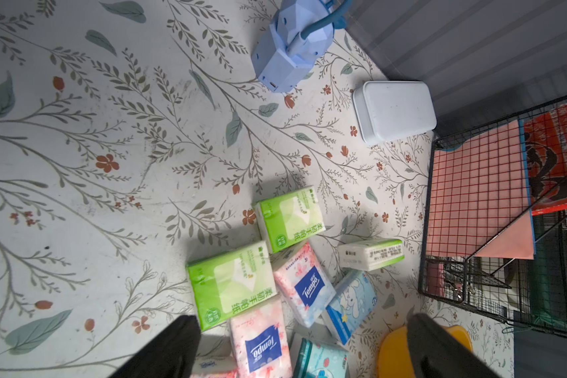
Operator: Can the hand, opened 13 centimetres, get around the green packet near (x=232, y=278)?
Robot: yes
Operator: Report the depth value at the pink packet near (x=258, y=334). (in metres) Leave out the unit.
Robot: 0.207
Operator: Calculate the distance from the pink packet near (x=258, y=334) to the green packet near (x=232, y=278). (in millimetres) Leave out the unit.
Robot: 56
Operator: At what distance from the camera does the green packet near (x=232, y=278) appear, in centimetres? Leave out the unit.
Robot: 20.0
